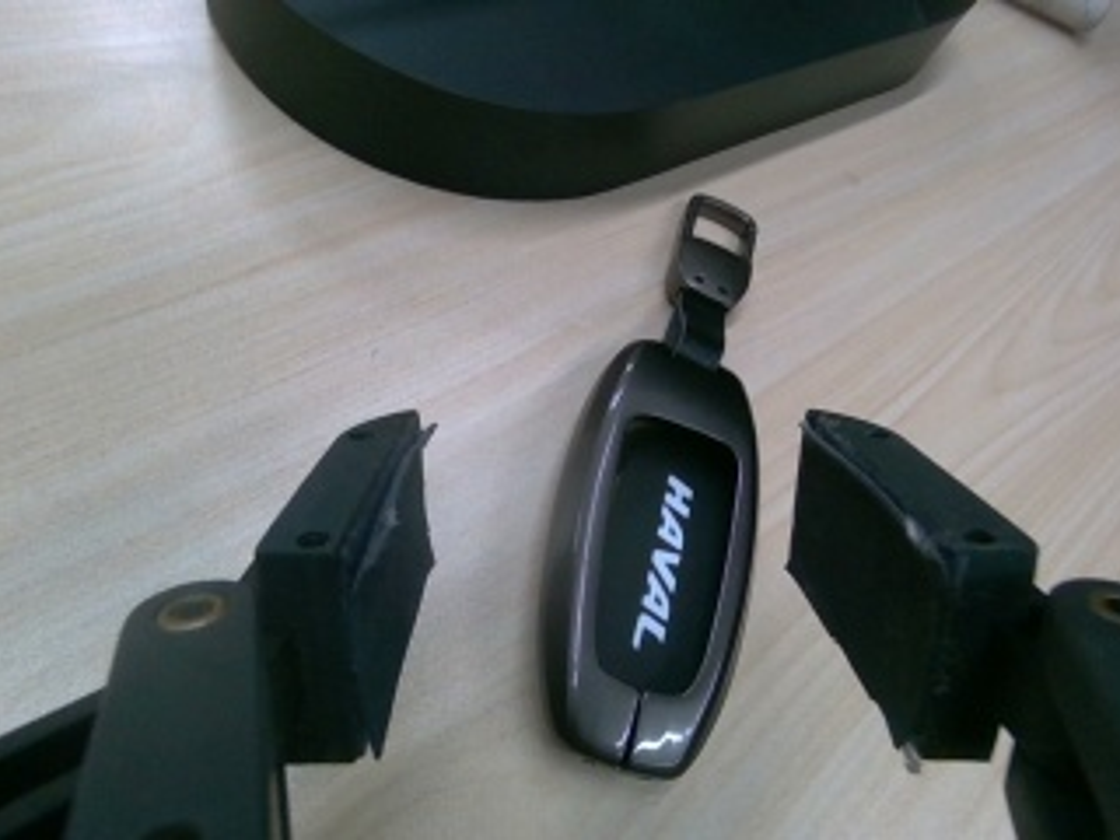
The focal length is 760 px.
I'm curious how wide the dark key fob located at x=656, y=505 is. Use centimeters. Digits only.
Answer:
4.0
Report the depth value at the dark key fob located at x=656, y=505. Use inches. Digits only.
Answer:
6.0
